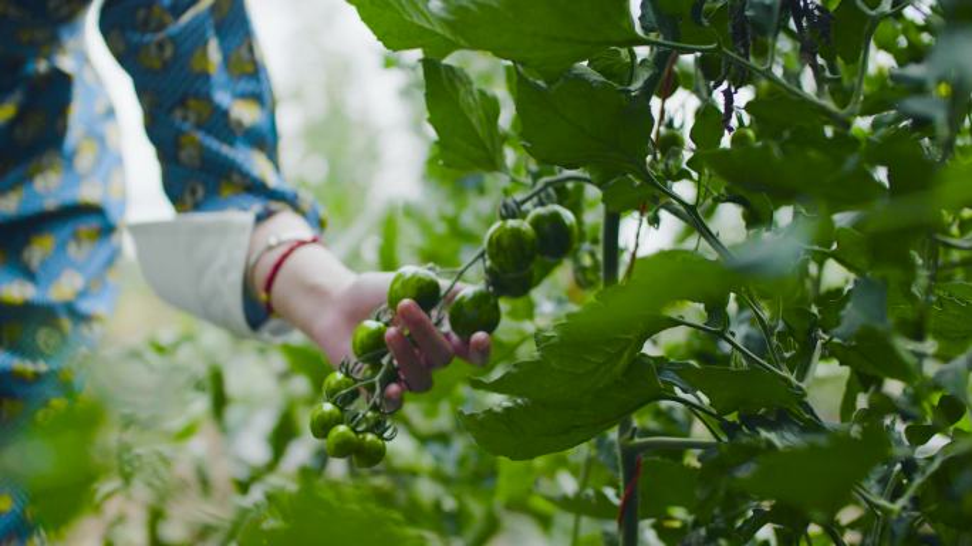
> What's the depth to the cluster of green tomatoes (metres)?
0.94
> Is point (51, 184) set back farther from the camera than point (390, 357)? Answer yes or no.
Yes.
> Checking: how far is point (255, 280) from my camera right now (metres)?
1.35
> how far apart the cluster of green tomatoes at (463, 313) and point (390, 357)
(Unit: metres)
0.06
